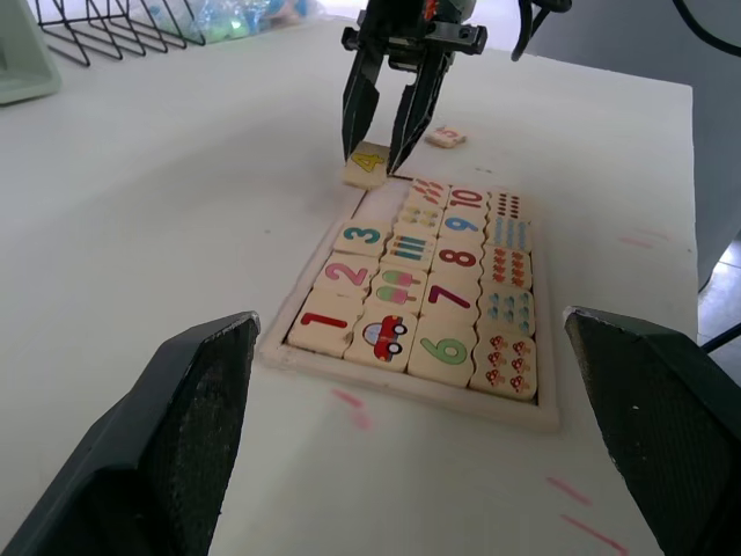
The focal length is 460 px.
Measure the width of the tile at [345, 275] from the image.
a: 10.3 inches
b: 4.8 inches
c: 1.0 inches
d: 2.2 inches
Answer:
c
